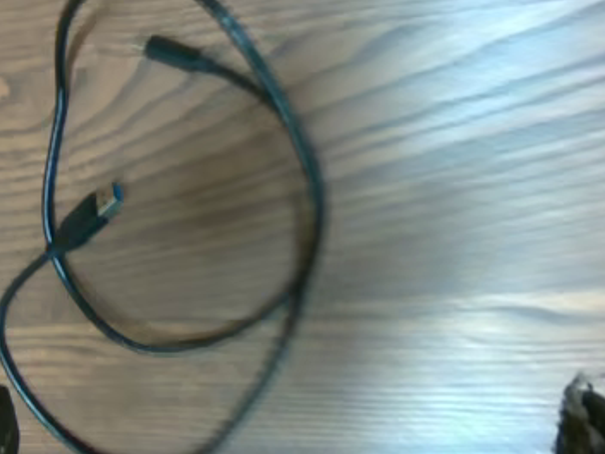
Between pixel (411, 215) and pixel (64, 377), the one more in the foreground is pixel (411, 215).
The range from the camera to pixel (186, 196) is 25.5 cm.
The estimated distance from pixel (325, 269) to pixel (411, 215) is 4.5 cm.
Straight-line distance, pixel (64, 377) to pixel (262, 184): 14.6 cm.
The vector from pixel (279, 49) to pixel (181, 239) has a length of 9.7 cm.
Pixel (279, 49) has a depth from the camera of 23.6 cm.
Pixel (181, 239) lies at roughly 26.0 cm from the camera.
